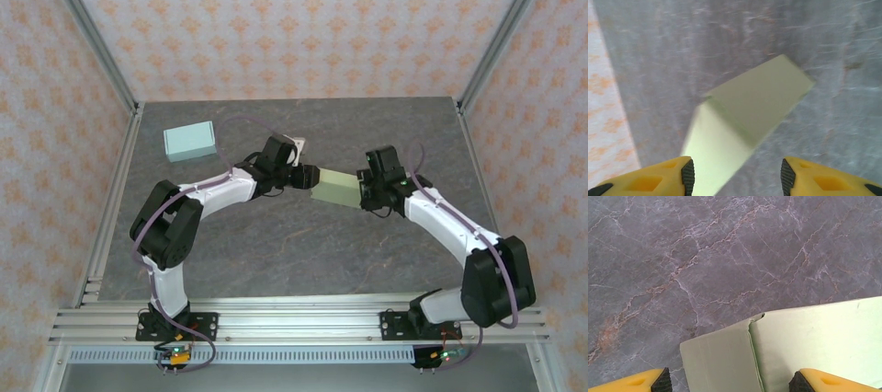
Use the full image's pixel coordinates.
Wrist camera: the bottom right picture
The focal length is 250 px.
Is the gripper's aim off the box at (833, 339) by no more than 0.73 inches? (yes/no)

no

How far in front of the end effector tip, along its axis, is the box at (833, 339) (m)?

Roughly 0.019 metres ahead of the tips.

